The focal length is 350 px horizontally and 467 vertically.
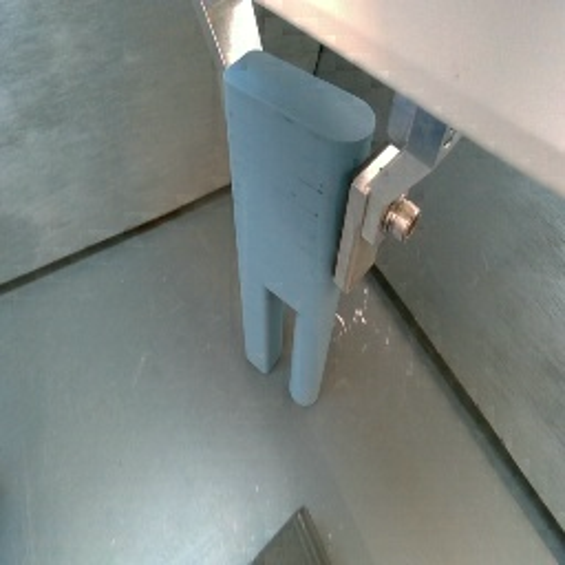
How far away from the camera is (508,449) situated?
0.20 m

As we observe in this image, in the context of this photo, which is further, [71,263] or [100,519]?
[71,263]

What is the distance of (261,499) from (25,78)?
0.886 feet

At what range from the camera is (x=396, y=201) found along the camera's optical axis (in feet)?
0.35

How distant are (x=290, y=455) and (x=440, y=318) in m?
0.12

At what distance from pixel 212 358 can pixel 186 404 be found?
2.9 cm

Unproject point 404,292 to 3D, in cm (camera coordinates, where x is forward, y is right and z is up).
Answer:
(24.4, 9.1, -0.4)

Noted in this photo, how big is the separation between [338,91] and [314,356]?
0.336 feet

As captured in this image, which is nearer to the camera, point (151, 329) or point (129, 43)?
point (151, 329)

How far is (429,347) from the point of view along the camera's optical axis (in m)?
0.24

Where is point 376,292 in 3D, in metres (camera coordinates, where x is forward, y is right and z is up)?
(0.262, 0.076, -0.004)

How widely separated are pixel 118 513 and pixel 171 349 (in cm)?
8.0

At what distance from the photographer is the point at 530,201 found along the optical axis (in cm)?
20.5

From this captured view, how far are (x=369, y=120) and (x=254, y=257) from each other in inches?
3.03

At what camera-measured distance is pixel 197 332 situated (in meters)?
0.24

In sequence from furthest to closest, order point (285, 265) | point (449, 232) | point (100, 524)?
1. point (449, 232)
2. point (100, 524)
3. point (285, 265)

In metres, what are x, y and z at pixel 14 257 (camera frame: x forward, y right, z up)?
(0.254, -0.194, 0.016)

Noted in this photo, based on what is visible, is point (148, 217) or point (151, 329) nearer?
point (151, 329)

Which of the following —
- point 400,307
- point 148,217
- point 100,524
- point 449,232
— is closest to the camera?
point 100,524

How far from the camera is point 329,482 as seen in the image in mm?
200

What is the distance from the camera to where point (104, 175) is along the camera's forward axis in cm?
27.0

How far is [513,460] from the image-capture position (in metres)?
0.20

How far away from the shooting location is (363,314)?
25.3 centimetres
